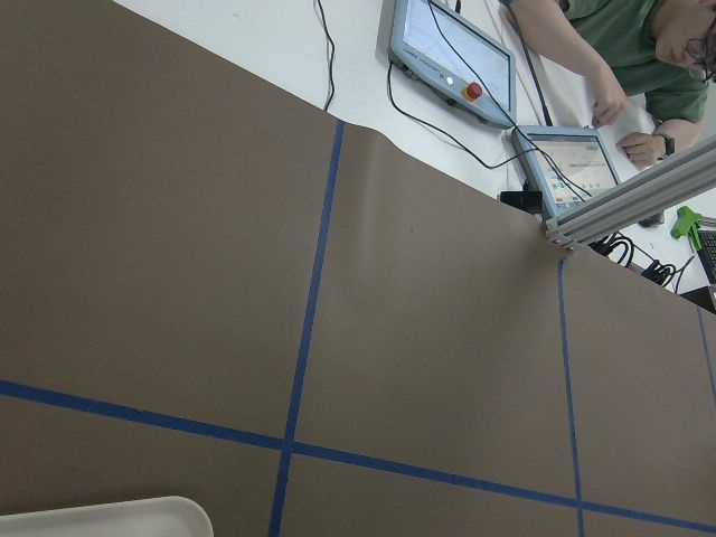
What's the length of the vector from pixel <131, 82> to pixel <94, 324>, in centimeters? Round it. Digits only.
25
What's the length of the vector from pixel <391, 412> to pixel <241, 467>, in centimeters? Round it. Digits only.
17
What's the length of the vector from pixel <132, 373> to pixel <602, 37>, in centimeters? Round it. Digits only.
133
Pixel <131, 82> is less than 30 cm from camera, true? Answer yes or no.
no
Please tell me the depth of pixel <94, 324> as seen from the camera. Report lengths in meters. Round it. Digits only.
0.42
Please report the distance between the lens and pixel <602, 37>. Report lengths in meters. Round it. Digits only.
1.27
